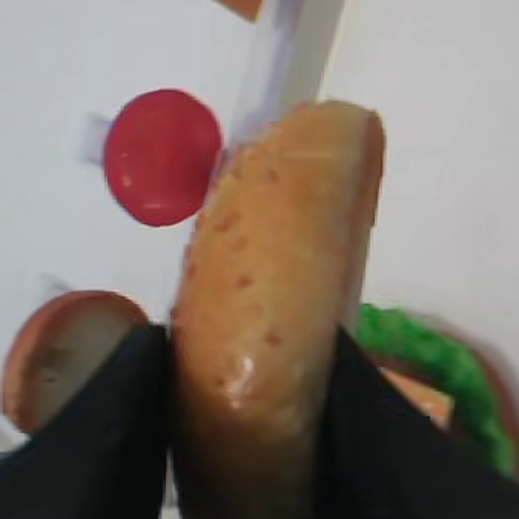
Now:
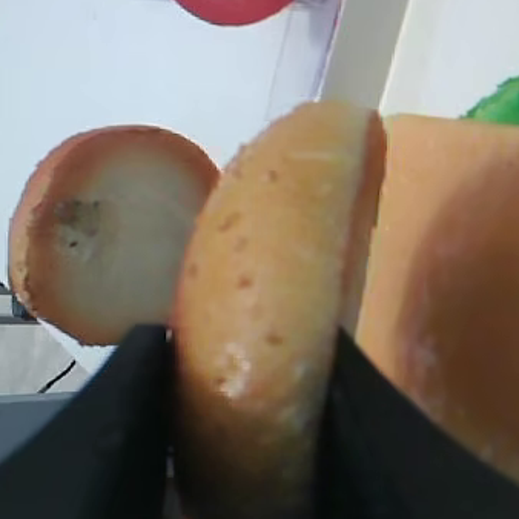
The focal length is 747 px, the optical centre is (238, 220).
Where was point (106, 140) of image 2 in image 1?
[75, 305]
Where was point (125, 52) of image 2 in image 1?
[63, 196]
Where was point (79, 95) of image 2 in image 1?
[19, 222]
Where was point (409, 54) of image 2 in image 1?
hidden
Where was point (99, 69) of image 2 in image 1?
[38, 204]
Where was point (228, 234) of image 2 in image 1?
moved
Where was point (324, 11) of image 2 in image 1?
hidden
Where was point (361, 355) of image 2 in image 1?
on the gripper
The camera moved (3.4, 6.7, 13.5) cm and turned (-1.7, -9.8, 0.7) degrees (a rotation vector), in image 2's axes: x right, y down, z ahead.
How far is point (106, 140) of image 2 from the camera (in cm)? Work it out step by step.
In image 1: (75, 305)
Lens distortion: small
Corrected for the turn = (75, 305) rotated by (1.7, 9.8, -0.7) degrees = (206, 282)
Shift in y = 282 - 140 = 142 px
Pixels from centre = 282 - 220 = 62 px
Depth = (focal length * move down - pixels from centre * move ahead) / shift = (747 * 6.7 - 62 * 13.5) / 142 = (5004.9 - 837) / 142 = 4167.9 / 142 = 29.4 cm
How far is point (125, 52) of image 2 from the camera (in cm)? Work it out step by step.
In image 1: (63, 196)
Lens distortion: small
Corrected for the turn = (63, 196) rotated by (1.7, 9.8, -0.7) degrees = (193, 176)
Shift in y = 176 - 52 = 124 px
Pixels from centre = 176 - 220 = -44 px
Depth = (focal length * move down - pixels from centre * move ahead) / shift = (747 * 6.7 - (-44) * 13.5) / 124 = (5004.9 - (-594)) / 124 = 5598.9 / 124 = 45.2 cm
